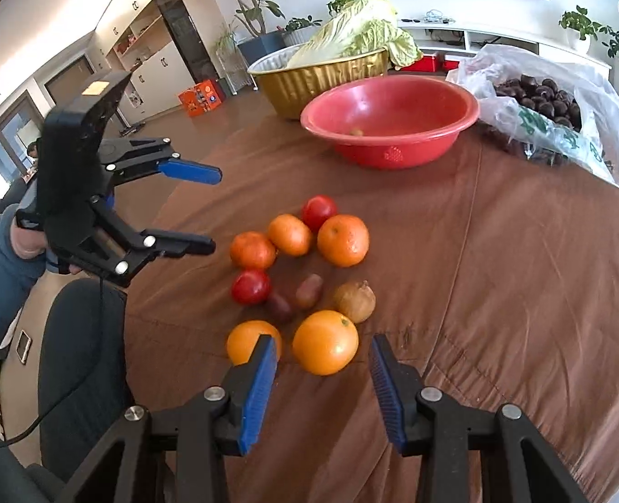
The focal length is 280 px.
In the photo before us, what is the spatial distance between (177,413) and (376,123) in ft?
1.20

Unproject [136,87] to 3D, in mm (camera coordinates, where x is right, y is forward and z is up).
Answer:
(-2754, 3221, 2659)

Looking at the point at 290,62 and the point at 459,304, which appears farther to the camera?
the point at 290,62

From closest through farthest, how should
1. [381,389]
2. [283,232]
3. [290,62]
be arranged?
1. [381,389]
2. [283,232]
3. [290,62]

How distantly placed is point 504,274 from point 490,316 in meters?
0.04

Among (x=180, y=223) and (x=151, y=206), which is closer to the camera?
(x=180, y=223)

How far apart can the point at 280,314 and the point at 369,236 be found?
0.313 ft

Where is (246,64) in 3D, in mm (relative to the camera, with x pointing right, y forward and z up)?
(-618, 2176, 1795)

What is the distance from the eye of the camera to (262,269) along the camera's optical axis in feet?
0.72

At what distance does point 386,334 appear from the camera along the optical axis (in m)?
0.17

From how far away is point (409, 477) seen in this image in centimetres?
10.6

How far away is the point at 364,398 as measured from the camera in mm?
144

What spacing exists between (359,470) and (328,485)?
2.0cm

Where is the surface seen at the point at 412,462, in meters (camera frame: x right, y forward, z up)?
(0.056, 0.111, -0.114)

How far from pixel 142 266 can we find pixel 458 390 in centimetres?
21.1

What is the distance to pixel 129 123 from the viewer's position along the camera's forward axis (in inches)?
163.15

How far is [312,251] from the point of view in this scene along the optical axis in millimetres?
230

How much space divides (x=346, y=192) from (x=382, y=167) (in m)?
0.05

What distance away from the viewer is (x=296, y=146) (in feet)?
1.17

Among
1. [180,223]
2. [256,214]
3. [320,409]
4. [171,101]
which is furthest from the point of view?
[171,101]

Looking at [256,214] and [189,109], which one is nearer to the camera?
[256,214]

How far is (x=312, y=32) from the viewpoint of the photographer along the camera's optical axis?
5.645 ft

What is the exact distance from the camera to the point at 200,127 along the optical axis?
2.24 meters
